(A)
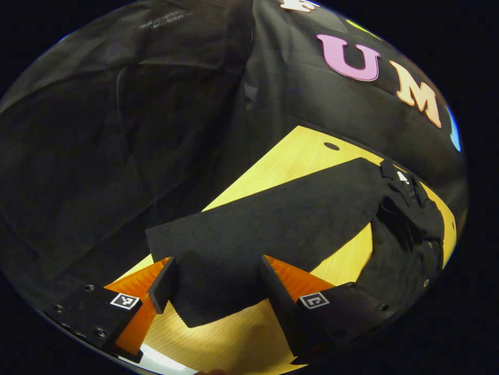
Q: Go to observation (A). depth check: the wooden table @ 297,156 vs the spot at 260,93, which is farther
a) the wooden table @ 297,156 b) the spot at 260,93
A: b)
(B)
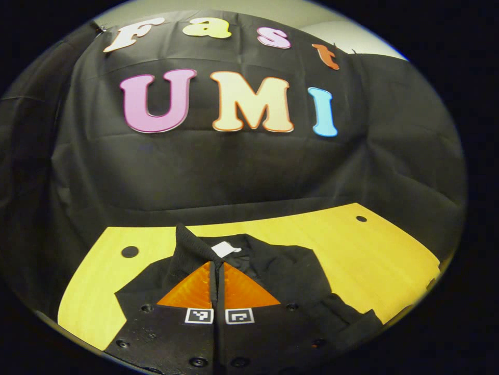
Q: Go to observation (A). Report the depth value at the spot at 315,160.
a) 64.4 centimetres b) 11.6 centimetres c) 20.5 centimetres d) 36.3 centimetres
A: d)
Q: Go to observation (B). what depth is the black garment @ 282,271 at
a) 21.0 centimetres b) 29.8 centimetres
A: b)
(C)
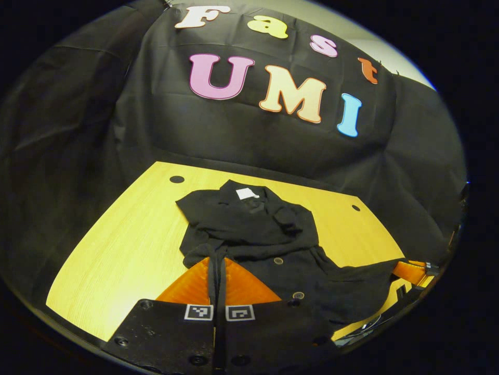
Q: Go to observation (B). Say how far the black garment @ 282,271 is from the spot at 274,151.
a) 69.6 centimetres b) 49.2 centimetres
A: b)
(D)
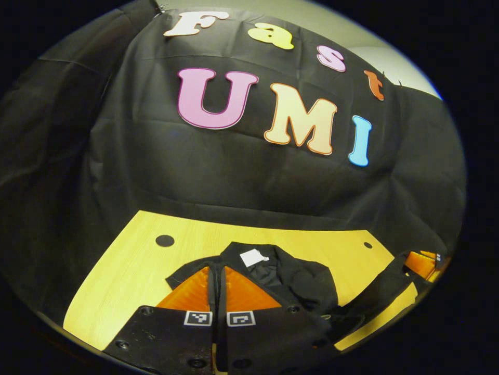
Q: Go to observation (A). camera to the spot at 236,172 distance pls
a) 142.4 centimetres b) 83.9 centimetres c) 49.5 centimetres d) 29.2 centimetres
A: b)
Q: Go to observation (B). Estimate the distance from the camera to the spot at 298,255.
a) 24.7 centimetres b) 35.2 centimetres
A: b)
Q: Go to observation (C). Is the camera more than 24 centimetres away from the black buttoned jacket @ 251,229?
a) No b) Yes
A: b)
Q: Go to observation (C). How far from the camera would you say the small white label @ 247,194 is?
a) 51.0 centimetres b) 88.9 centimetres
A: a)
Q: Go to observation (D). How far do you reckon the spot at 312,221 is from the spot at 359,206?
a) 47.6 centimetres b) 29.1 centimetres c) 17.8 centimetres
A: b)
